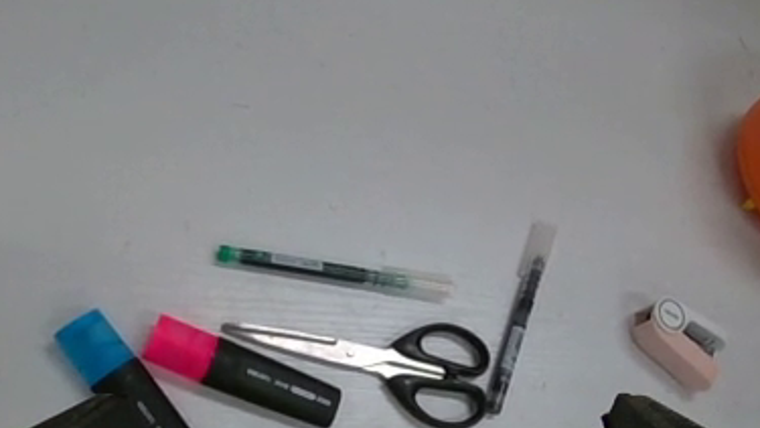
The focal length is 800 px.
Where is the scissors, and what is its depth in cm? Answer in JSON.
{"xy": [412, 372], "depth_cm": 45.7}
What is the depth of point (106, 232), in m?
0.42
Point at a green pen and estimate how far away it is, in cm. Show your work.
Pixel: (386, 280)
Edge pixels: (215, 251), (451, 291)
Apparent span = sqrt((451 - 215)^2 + (291 - 251)^2) = 239 px
Physical span ≈ 14.4 cm
Distance from the camera = focal length * physical span / apparent span = 800 * 14.4 / 239 = 48.2 cm
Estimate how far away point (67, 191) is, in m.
0.42
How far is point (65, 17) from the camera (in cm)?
45.0
